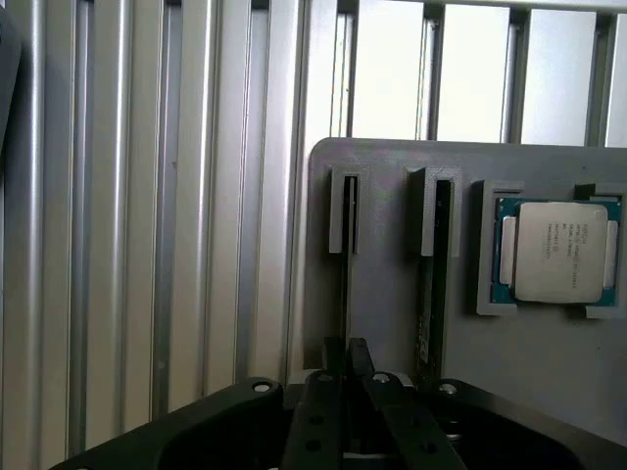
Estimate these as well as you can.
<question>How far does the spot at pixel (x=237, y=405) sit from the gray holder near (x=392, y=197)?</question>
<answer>11.3 centimetres</answer>
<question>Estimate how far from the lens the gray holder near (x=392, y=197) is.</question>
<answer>17.3 centimetres</answer>
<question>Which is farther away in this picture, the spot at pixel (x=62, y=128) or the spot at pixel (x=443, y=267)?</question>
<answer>the spot at pixel (x=62, y=128)</answer>
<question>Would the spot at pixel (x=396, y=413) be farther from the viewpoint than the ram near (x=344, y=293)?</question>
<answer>no</answer>
